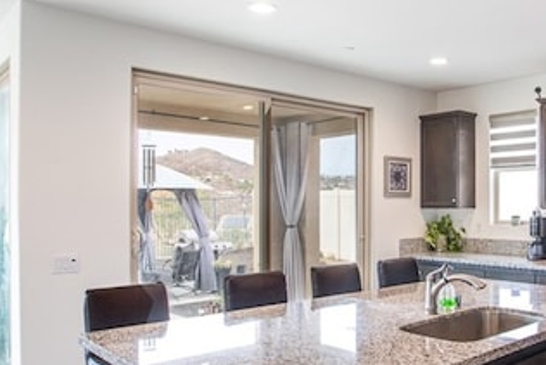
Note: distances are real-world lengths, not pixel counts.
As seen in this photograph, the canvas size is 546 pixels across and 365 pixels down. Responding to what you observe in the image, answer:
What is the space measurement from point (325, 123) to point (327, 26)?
5.26 feet

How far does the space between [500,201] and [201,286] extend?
3145 millimetres

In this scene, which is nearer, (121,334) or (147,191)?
(121,334)

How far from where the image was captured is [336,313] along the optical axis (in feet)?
8.79

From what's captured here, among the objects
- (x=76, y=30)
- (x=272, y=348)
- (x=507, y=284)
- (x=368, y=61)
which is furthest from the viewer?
(x=368, y=61)

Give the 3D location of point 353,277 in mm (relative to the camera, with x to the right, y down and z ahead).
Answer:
(544, 638, 3692)

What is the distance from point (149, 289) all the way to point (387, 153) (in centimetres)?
338

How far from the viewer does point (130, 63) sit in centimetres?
415

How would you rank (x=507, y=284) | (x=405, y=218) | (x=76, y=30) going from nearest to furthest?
(x=507, y=284) < (x=76, y=30) < (x=405, y=218)

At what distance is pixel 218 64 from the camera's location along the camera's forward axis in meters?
4.57

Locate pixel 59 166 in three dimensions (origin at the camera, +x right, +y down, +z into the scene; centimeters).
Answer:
(-132, -9, 385)

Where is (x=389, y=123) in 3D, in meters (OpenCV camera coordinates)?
(1.23, -0.62, 5.76)

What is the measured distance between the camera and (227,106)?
15.6ft

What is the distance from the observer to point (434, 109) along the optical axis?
617cm

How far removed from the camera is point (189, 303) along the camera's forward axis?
4609mm

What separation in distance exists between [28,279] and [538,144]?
4358 mm

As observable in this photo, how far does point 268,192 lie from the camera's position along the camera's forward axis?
4943 mm

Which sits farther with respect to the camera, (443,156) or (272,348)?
(443,156)

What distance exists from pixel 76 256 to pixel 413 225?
346 cm

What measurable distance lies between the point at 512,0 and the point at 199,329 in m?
2.64

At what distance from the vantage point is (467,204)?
5675mm

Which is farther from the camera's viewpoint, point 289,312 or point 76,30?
point 76,30

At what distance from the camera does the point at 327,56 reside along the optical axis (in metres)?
4.82
